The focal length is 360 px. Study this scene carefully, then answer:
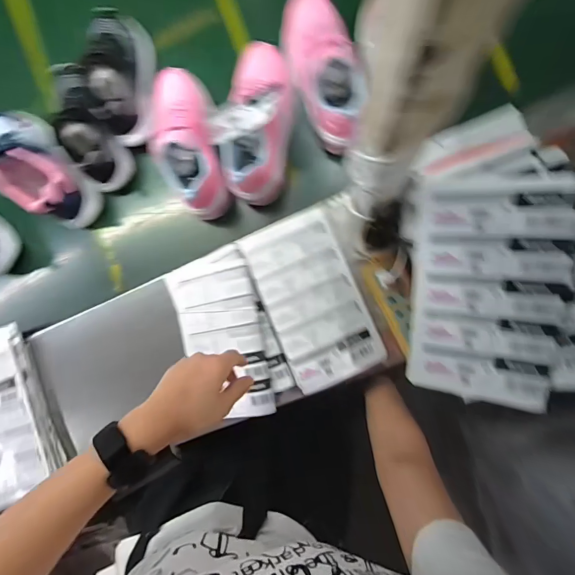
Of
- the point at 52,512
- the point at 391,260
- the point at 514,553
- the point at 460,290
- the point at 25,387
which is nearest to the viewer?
the point at 52,512

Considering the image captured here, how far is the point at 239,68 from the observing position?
0.550 metres

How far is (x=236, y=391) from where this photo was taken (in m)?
0.399

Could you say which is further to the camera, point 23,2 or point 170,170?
point 23,2

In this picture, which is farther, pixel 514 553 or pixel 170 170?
pixel 514 553

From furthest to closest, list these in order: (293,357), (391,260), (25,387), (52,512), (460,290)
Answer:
(25,387) → (293,357) → (391,260) → (460,290) → (52,512)

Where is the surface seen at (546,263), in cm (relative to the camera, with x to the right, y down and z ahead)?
(25.4, -2.4, 34.9)

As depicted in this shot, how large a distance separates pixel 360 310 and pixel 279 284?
12.8 centimetres

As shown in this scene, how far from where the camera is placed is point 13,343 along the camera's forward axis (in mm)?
607

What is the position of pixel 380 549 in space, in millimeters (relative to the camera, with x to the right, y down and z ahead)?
(133, 375, 509)

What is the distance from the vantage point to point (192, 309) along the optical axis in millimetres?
561

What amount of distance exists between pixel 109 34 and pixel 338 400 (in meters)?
0.709

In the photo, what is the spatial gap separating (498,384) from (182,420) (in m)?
0.334

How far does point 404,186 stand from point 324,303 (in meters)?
0.199

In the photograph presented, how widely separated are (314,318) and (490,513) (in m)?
0.744

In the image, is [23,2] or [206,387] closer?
[206,387]

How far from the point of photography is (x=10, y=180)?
55.8cm

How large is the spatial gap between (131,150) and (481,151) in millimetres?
536

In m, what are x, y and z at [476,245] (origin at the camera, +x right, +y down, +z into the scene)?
(0.197, -0.044, 0.370)

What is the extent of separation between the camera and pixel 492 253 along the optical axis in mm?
364

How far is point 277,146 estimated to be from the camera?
0.542 meters

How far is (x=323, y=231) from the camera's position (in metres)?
0.540

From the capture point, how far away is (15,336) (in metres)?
0.612
